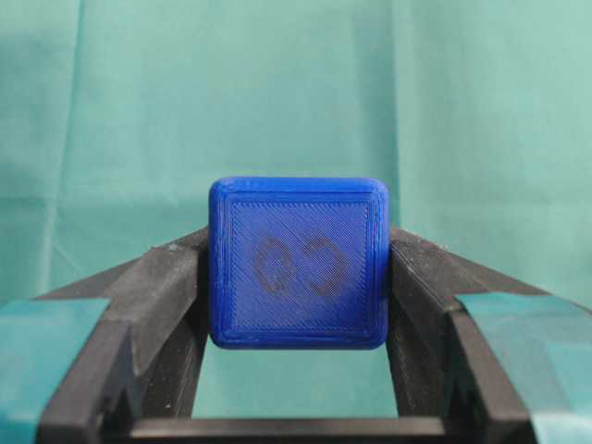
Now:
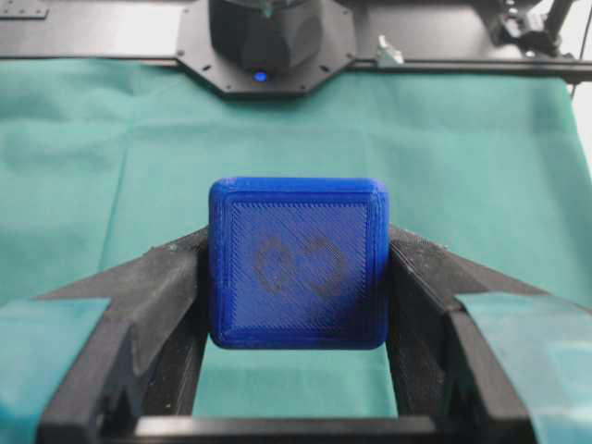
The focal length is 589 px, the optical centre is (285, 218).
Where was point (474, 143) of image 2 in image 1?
out of view
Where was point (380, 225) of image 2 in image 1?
moved
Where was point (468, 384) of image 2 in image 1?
on the gripper
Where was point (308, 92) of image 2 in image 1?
out of view
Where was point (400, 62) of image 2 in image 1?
out of view
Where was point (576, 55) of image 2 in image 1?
out of view
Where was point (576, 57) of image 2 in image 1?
out of view
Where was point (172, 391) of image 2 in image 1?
on the gripper
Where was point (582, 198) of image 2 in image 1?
out of view
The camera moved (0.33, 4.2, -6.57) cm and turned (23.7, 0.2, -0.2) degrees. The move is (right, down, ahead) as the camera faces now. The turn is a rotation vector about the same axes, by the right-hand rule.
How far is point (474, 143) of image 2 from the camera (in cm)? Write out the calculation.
In image 1: out of view, so can't triangulate
Depth ≈ 59.8 cm
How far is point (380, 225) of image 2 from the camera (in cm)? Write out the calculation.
In image 1: it moved, so can't triangulate
Depth ≈ 14.9 cm
